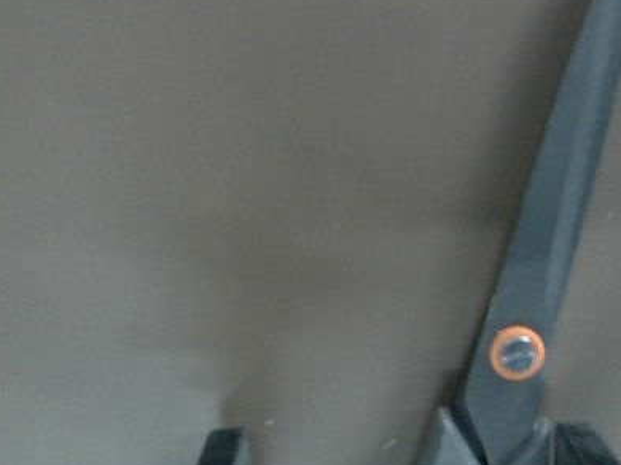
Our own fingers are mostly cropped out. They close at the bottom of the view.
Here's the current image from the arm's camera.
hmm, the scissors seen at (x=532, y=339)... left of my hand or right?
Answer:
Right.
